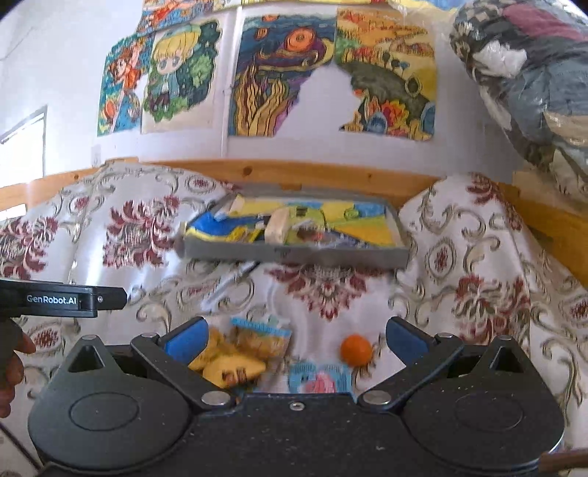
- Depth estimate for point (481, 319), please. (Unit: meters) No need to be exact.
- 0.24 m
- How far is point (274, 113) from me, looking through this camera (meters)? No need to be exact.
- 0.63 m
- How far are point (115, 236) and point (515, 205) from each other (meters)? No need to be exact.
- 0.84 m
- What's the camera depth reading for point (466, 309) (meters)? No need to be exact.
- 0.26 m
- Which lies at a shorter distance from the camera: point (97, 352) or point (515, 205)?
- Point (97, 352)
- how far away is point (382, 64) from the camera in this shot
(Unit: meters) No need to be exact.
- 0.53 m
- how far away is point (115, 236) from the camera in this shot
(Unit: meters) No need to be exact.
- 0.40 m
